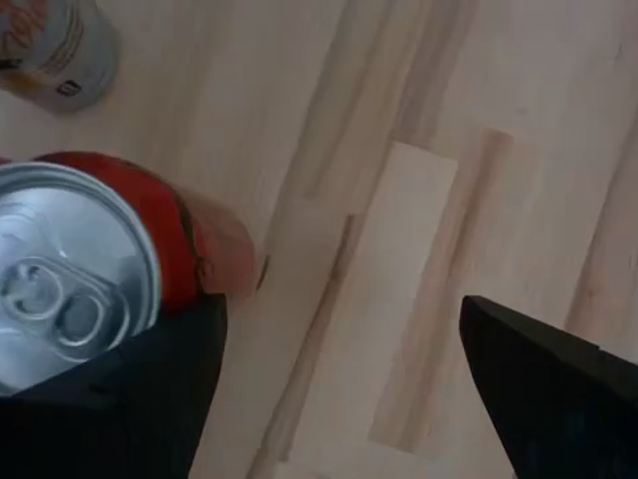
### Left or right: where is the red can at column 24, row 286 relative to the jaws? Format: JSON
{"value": "left"}

